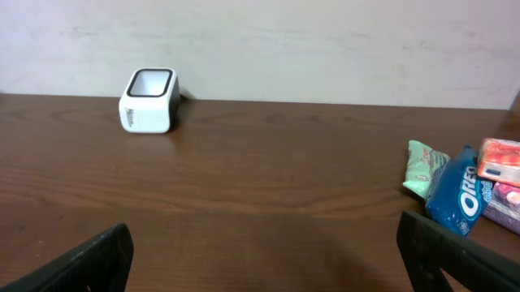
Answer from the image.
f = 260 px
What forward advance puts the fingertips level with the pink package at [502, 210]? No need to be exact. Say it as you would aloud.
Seven inches
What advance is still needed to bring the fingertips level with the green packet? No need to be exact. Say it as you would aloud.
Ten inches
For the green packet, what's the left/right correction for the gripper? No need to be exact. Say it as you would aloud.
Right by nine inches
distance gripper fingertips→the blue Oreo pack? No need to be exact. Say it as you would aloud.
Twelve inches
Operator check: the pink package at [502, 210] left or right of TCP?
Right
